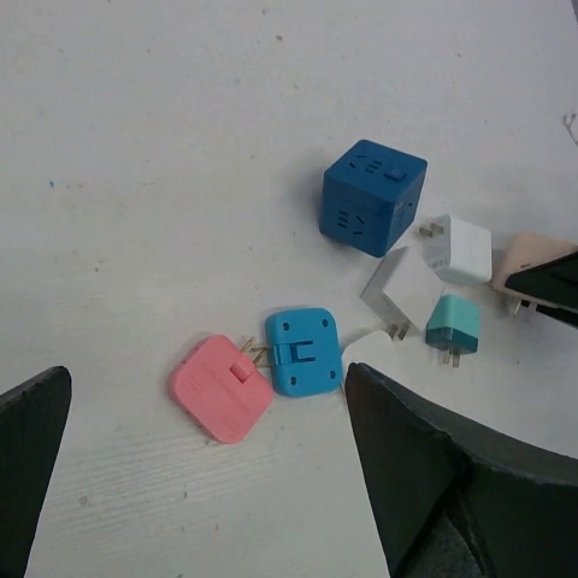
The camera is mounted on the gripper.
**Question:** After mirroring the image left-to-right, which would appear higher, the pink socket block near (218, 385) or the blue plug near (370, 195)?
a. the pink socket block
b. the blue plug
**Answer:** b

**Question:** Facing the camera, which way do I nudge the pink socket block near (218, 385) so it gets nearer the blue plug, my left or right?
a. left
b. right
**Answer:** a

**Question:** If this photo were flipped upside down, would the pink socket block near (218, 385) appear below the blue plug?
a. no
b. yes
**Answer:** a

**Question:** Taking horizontal pixel position as a number rising toward the right, does the pink socket block near (218, 385) score higher than the white adapter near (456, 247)?
a. yes
b. no
**Answer:** b

